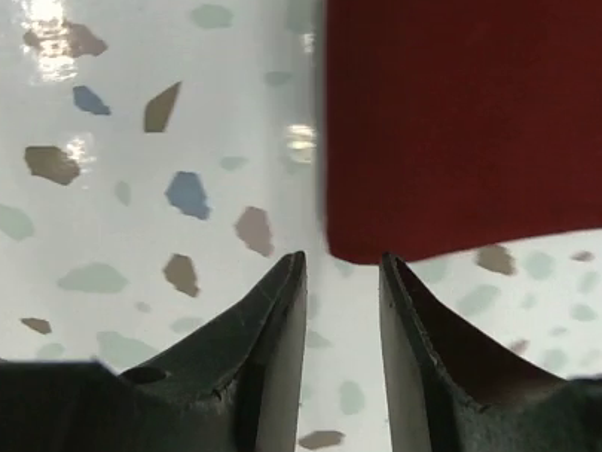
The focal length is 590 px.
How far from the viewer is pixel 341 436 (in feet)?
0.884

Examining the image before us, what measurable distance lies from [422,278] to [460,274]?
0.015 m

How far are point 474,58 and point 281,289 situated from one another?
105 mm

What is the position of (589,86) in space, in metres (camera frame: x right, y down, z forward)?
(0.095, -0.046, 0.184)

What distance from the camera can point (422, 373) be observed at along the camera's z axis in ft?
0.255

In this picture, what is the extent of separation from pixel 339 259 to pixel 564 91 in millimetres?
97

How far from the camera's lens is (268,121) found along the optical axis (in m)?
0.186

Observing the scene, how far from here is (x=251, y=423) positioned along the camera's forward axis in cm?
7.2

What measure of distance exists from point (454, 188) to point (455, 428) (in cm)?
15.9

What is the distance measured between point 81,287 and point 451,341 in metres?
0.155

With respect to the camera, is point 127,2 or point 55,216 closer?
point 127,2

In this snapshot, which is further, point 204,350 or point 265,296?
point 265,296

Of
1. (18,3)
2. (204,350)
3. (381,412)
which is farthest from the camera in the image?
(381,412)

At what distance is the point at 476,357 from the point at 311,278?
139 millimetres

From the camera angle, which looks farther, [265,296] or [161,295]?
[161,295]

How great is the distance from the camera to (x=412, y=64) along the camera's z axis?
177mm

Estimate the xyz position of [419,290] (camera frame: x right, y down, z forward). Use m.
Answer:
(0.024, 0.013, 0.115)

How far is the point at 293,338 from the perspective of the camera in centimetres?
11.9

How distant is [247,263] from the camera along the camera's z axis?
0.213 m

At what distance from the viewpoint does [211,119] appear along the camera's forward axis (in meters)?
0.183

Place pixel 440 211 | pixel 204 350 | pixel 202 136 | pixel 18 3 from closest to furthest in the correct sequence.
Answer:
pixel 204 350 < pixel 18 3 < pixel 202 136 < pixel 440 211

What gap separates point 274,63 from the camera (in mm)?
176

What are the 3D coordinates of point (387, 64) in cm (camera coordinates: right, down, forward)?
(2.7, -5.0, 17.6)
